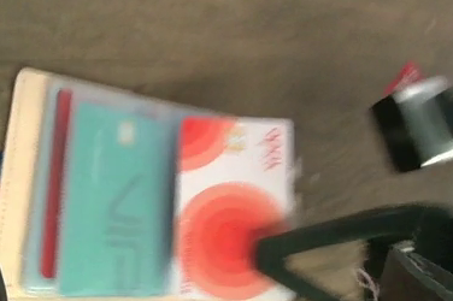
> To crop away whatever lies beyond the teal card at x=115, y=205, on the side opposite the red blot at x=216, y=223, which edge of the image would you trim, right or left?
Left.
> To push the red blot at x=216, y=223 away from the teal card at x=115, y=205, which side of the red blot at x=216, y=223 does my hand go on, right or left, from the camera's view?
Left.
